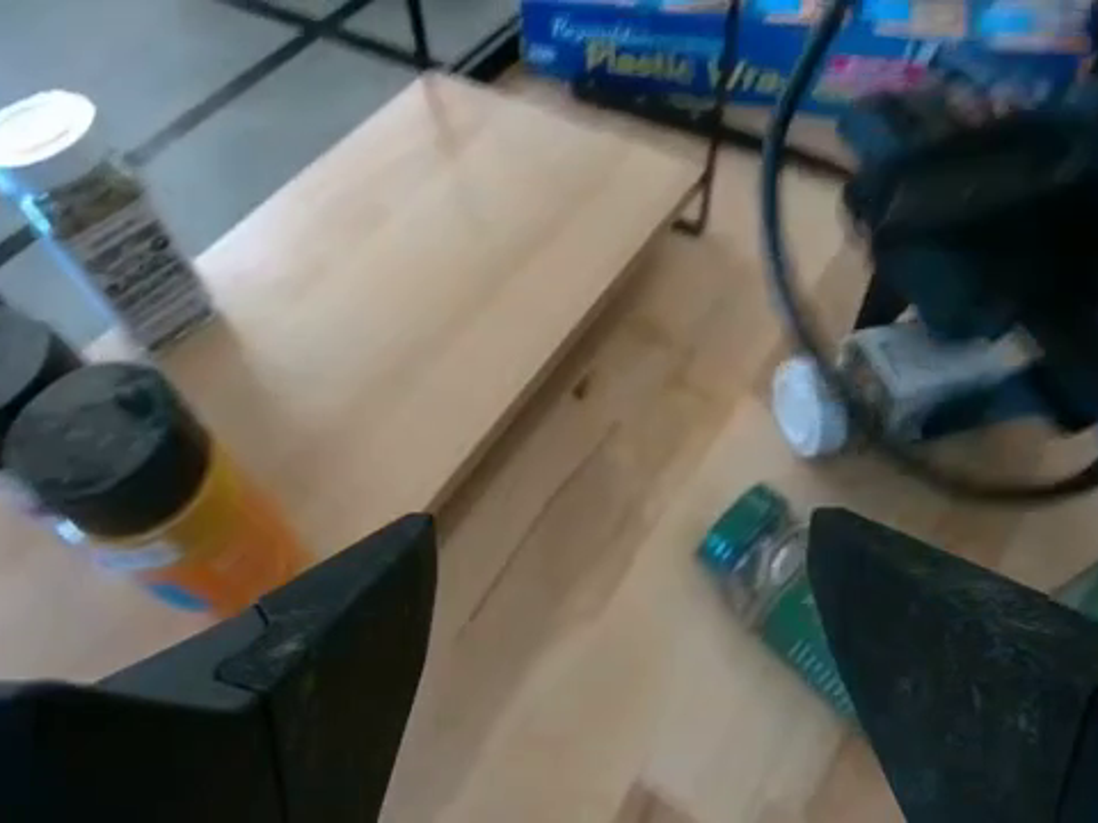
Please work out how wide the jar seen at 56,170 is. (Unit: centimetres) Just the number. 4.4
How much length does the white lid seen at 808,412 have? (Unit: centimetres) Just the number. 4.3
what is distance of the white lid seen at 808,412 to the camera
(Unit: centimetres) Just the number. 31.5
